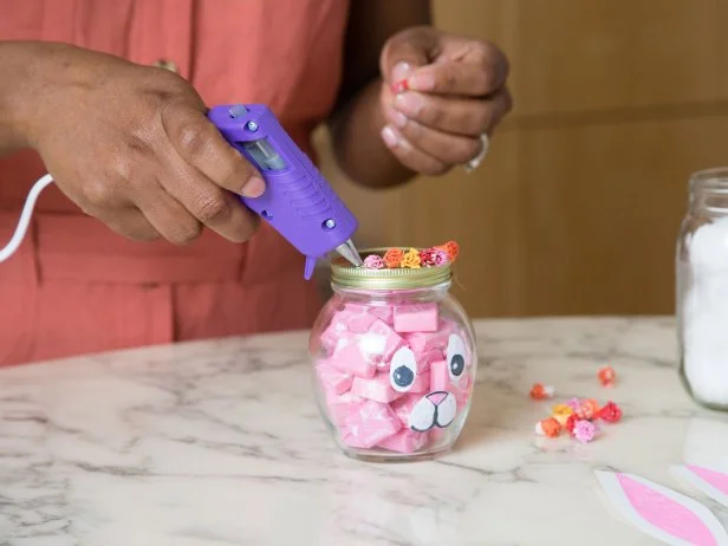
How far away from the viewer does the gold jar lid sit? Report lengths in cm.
83cm
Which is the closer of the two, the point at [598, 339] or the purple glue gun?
The purple glue gun
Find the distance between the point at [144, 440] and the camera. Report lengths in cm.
89cm
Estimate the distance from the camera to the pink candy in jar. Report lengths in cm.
82cm
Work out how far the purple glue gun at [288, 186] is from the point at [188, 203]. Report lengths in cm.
6cm
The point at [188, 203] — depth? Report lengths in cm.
86cm
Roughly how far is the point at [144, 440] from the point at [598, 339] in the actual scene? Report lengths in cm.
36cm
